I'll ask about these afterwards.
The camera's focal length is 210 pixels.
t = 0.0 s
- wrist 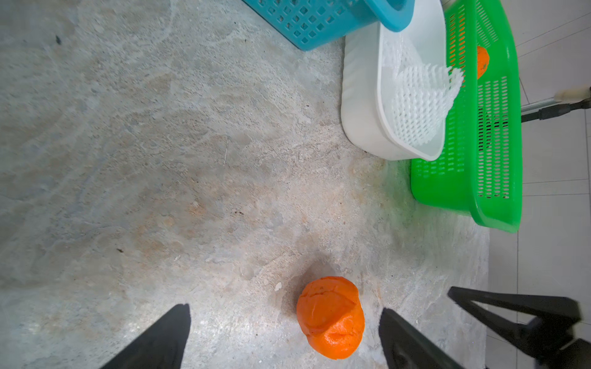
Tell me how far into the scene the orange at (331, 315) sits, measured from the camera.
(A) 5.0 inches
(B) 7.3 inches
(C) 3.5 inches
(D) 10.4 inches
B
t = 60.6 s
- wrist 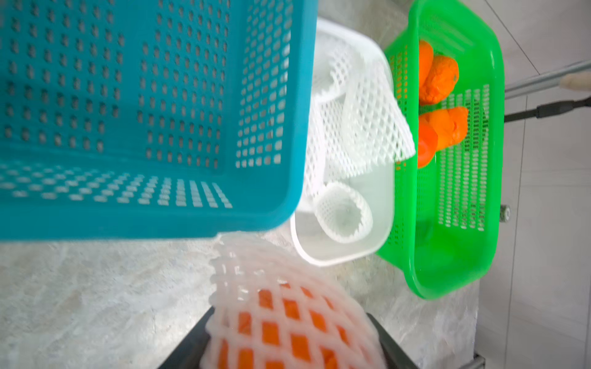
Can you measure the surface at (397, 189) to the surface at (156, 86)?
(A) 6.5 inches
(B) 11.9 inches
B
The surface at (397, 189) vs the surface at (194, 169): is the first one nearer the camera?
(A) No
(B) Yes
A
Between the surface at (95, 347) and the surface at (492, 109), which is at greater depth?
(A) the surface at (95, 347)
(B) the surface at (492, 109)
B
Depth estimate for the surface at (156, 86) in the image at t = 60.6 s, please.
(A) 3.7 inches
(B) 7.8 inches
B
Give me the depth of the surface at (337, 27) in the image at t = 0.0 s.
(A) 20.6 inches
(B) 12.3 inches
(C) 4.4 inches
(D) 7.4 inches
D
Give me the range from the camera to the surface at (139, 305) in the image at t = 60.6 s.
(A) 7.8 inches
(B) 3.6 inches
A
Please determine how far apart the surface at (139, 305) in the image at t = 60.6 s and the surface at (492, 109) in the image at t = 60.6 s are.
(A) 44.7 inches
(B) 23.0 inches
B
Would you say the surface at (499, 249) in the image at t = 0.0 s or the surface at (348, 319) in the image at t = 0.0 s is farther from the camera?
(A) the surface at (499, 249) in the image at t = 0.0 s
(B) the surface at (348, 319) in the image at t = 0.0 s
A
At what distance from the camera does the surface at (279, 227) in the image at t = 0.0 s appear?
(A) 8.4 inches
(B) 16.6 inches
A
